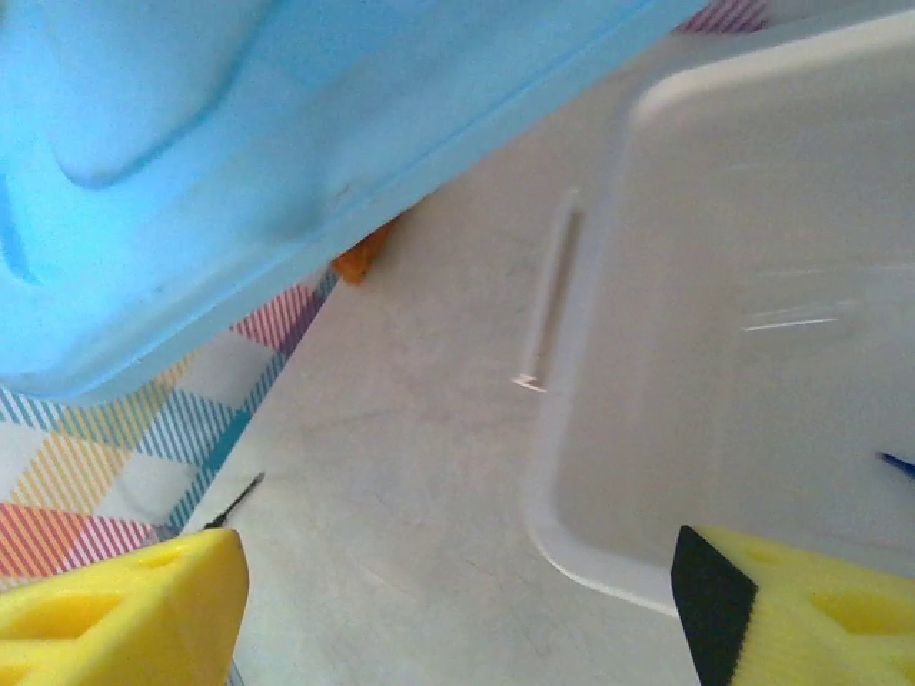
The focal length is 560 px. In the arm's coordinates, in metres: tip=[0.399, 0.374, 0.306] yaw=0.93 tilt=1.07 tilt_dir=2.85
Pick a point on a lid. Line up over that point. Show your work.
Lid: pixel (198, 150)
Where the gripper would land: (658, 605)
Gap right in the picture: about -0.042 m
Gap up in the picture: about 0.085 m
Picture right, in the arm's axes = (cos(yaw), sin(yaw)) = (cos(0.93), sin(0.93)) = (0.598, 0.802)
Picture up, in the arm's axes = (-sin(yaw), cos(yaw)) = (-0.802, 0.598)
Move = gap right * picture right + gap up * picture up = -0.042 * (0.598, 0.802) + 0.085 * (-0.802, 0.598) = (-0.093, 0.017) m
New position = tip + move = (0.399, 0.374) + (-0.093, 0.017) = (0.306, 0.391) m
Distance to move = sqrt((-0.093)^2 + 0.017^2) = 0.095 m
Lined up before the move (within 0.02 m)? 0.095 >= 0.02, so no
